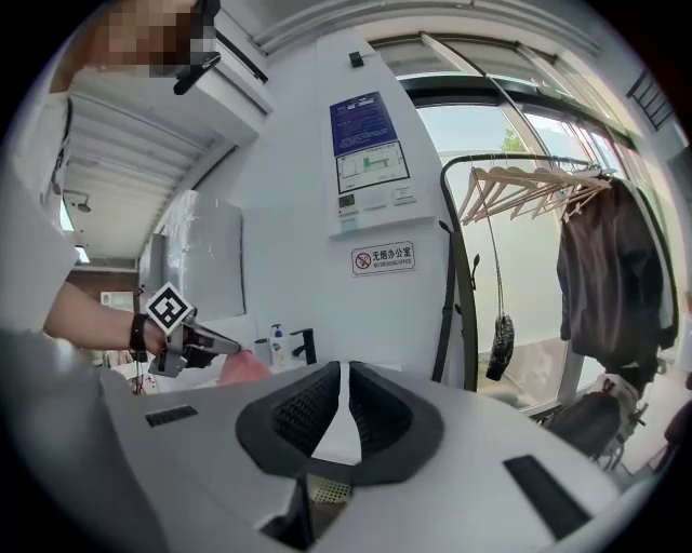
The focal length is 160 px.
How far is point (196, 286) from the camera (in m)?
0.62
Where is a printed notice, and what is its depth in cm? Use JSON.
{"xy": [370, 144], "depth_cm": 61.7}
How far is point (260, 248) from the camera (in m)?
0.86
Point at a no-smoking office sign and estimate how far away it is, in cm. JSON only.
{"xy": [384, 259], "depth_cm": 63.5}
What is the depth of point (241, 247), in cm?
90.6
